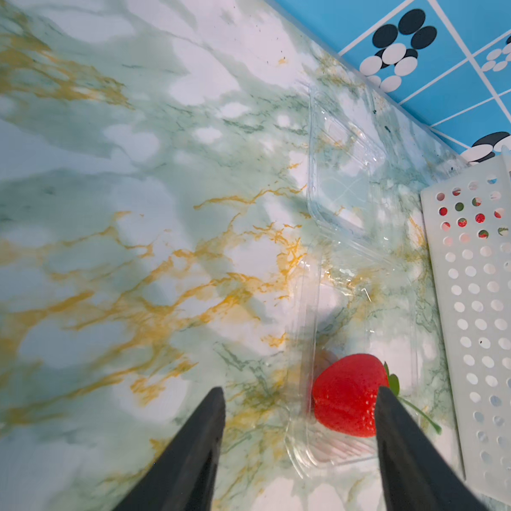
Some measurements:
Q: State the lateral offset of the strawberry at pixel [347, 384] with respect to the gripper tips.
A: Right by 3 cm.
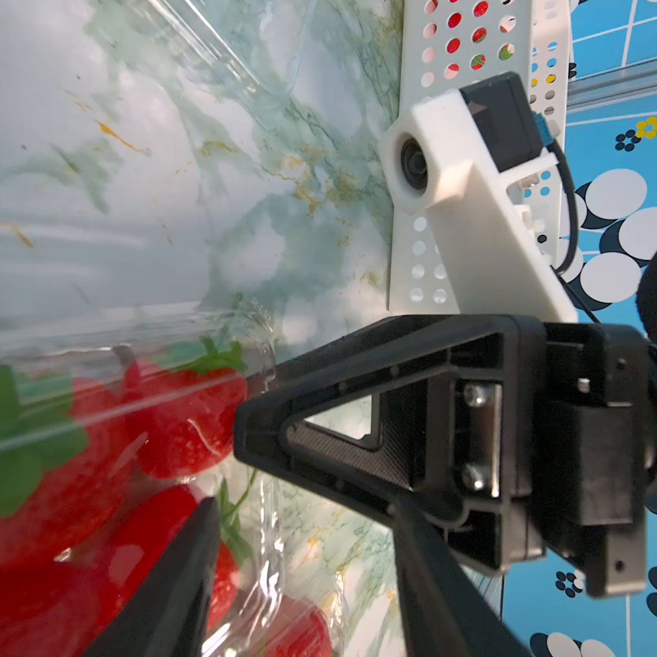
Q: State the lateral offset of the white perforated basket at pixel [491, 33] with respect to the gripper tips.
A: Right by 11 cm.
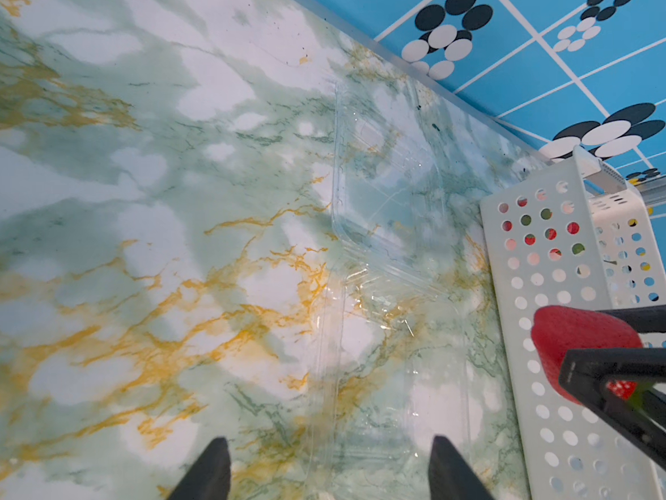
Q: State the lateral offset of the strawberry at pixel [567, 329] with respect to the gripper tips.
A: Right by 11 cm.
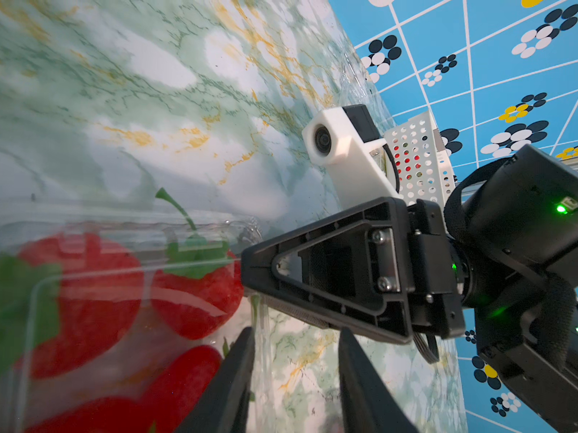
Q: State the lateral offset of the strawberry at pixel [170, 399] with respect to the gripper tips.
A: Left by 5 cm.
